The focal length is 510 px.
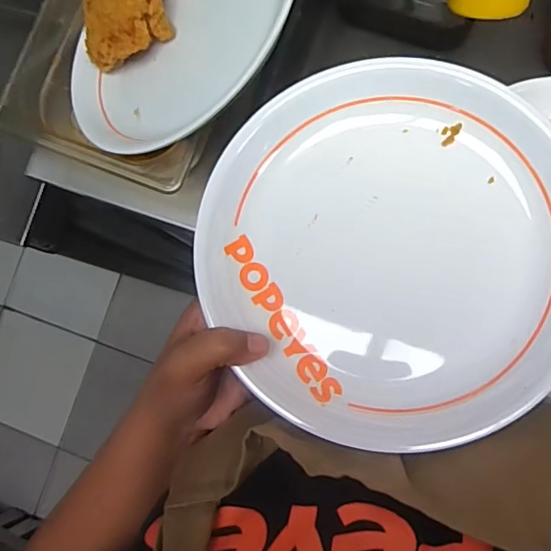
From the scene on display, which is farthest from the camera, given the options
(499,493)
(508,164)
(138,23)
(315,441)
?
(138,23)

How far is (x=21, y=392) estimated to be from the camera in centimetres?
138.0

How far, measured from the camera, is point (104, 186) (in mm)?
498

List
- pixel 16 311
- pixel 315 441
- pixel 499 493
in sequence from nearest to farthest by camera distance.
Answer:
pixel 499 493, pixel 315 441, pixel 16 311

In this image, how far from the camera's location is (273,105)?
1.041ft

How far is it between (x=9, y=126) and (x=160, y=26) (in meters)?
0.15

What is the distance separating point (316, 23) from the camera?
46.2 cm

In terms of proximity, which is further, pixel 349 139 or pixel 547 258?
pixel 349 139

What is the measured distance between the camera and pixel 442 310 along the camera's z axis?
0.31 meters

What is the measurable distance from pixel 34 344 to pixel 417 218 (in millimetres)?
1325

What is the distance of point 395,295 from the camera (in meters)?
0.32

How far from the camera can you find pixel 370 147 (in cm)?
32.5

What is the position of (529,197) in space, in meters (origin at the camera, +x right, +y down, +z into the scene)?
(0.150, -0.046, 0.299)

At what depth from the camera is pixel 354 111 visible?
325 millimetres

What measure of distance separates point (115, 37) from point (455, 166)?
28.6cm

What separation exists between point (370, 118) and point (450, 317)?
5.28 inches

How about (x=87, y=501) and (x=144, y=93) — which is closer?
(x=87, y=501)

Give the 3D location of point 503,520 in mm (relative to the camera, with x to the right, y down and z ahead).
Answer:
(101, 108, 220)

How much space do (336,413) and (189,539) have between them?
0.330ft

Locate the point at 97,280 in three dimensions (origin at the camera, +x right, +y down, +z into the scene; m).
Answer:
(-0.473, 0.014, 1.380)

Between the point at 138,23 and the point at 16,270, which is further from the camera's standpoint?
the point at 16,270

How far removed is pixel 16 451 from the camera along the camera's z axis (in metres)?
1.36

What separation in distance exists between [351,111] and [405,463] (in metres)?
0.21
